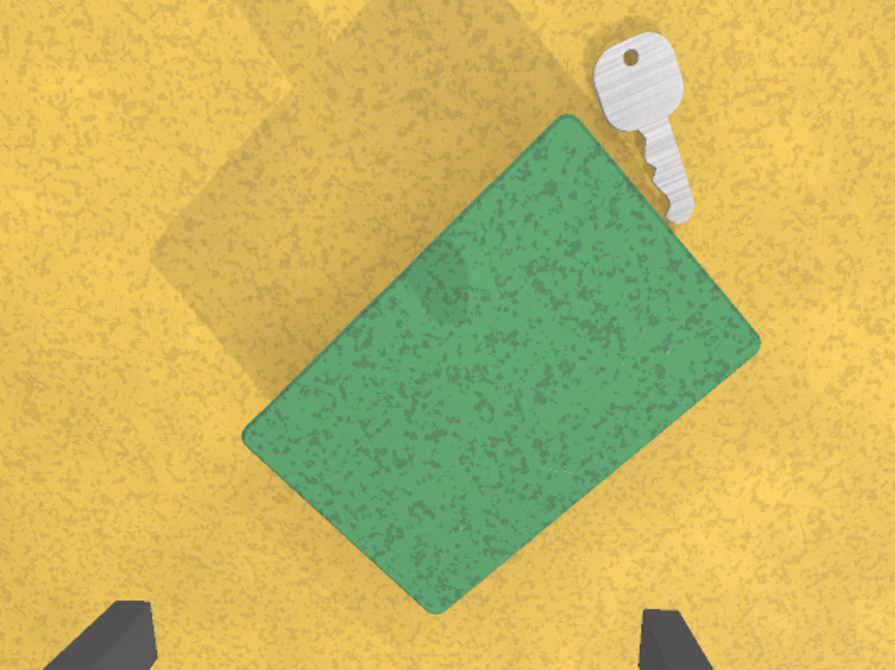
which one closer to gripper, the sponge or the key?
=> The sponge.
how much do i slide the jaws over and up or down so they're lined up on the surface at column 493, row 388
(in cm)
=> Right by 2.0 cm / up by 4.1 cm.
distance from fingertips to the surface at column 241, row 579? (in cm)
=> 10.3 cm.
What is the projected distance from the fingertips to the surface at column 493, row 388 along the approach direction? (in cm)
=> 4.4 cm.
